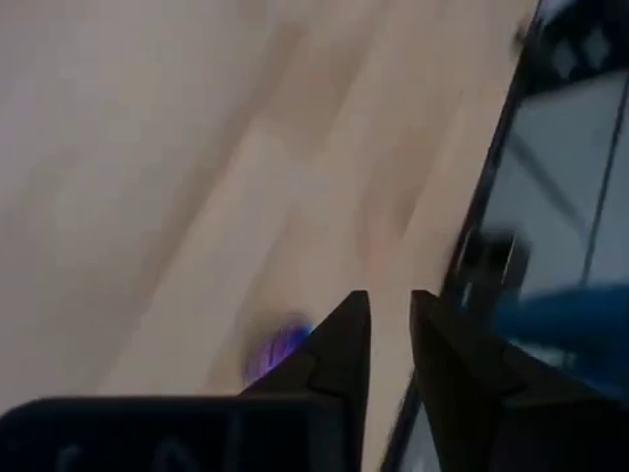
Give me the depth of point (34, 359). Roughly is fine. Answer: 0.20 metres
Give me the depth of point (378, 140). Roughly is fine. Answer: 0.31 metres
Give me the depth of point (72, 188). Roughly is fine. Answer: 0.21 metres
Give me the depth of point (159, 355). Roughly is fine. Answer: 0.23 metres
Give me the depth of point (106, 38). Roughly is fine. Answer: 0.22 metres
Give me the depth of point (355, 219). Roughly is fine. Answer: 0.29 metres
